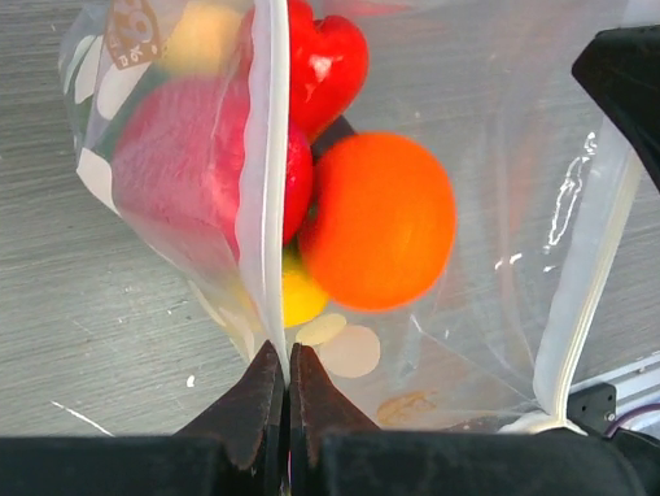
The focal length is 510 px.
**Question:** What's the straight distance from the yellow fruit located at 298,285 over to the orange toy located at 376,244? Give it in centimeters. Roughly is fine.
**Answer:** 5 centimetres

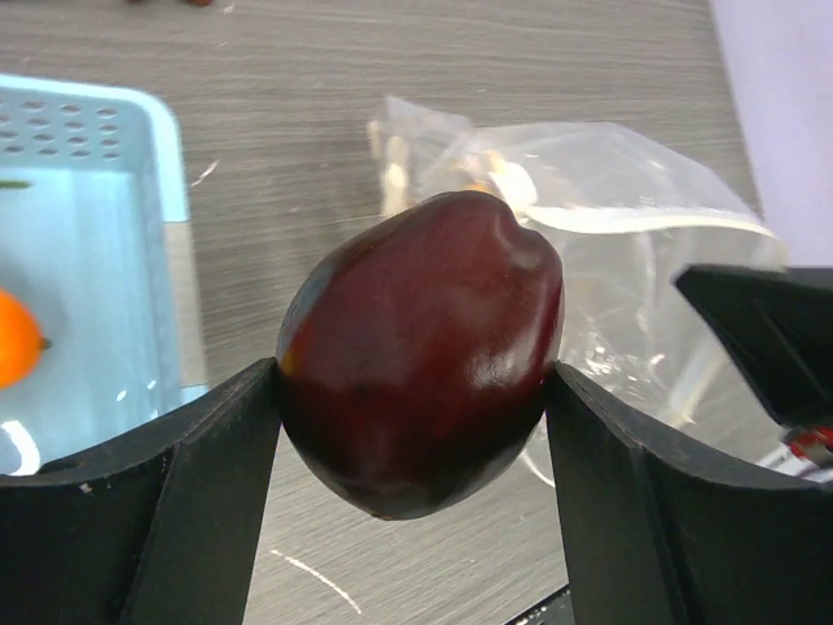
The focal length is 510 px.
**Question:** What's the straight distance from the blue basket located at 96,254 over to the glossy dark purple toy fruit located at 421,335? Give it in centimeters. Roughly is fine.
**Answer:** 27 centimetres

